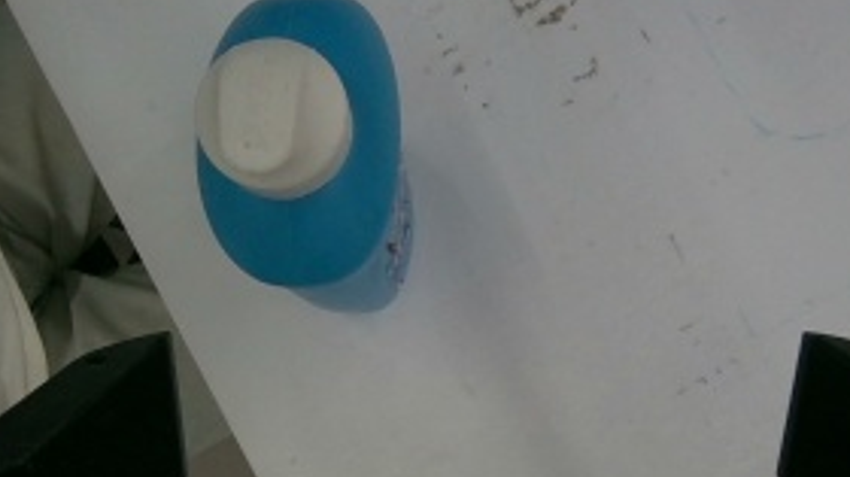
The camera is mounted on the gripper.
The 3D distance between the white cap @ (271, 107) and the bottle @ (302, 183) comes to 0.7 inches.
From the image, the width of the white cap is estimated at 1.2 inches.
The bottle has a depth from the camera of 5.6 inches.
